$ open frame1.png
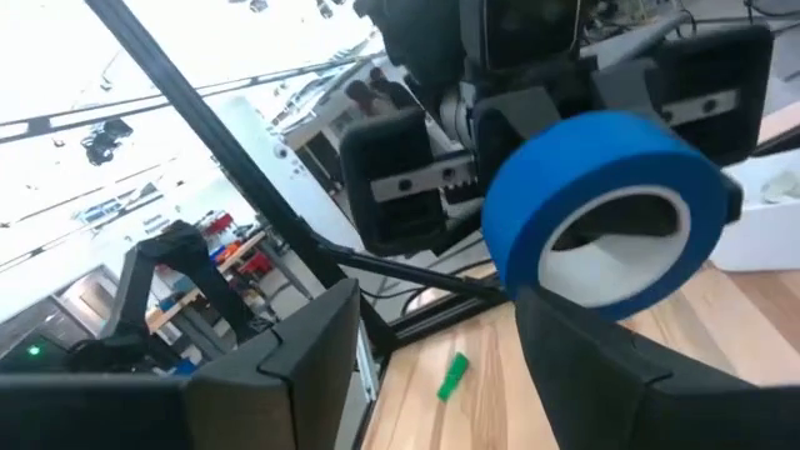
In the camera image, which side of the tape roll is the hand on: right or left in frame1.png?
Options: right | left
left

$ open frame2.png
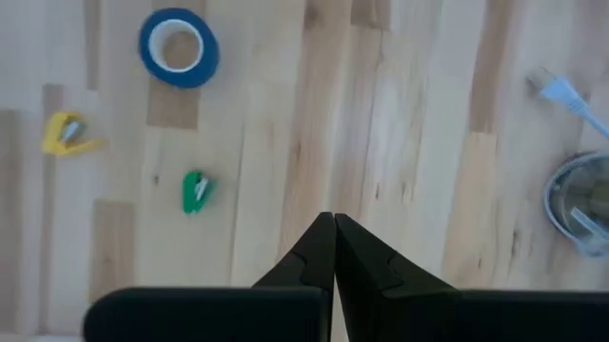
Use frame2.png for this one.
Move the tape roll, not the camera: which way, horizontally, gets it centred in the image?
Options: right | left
right

